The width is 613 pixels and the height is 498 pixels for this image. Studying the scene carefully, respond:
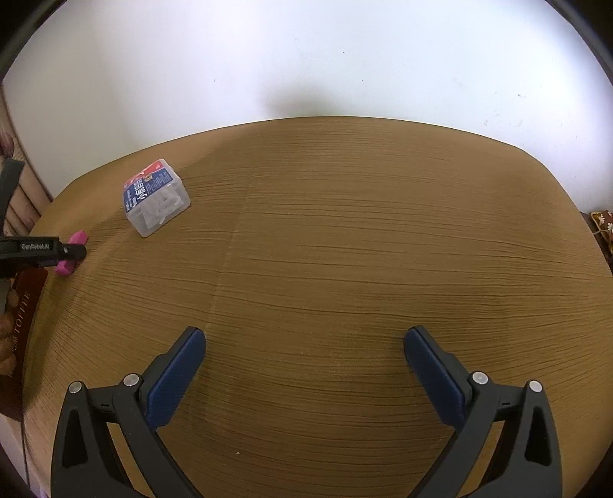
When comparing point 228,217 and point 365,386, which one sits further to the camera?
point 228,217

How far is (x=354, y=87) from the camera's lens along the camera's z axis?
28.1 centimetres

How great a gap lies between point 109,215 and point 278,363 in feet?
1.036

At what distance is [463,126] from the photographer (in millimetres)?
282

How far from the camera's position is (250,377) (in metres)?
0.123

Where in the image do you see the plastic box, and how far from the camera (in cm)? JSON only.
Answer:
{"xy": [156, 197], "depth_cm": 18.7}

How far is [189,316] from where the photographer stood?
149 millimetres

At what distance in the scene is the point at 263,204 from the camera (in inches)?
8.19

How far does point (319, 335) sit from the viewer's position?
135 millimetres

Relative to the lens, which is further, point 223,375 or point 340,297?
point 340,297

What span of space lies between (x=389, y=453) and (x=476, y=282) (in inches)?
5.03

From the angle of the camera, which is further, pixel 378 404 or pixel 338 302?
pixel 338 302

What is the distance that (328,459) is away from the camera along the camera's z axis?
0.091 m

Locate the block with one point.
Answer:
(78, 238)

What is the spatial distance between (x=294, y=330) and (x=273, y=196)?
129mm

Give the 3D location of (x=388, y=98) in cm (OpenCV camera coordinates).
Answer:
(12.4, -24.9, 28.3)

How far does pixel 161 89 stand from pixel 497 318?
1.835 ft

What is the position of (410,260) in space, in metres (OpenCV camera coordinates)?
(0.073, 0.000, 0.157)

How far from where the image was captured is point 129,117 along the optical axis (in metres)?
0.322
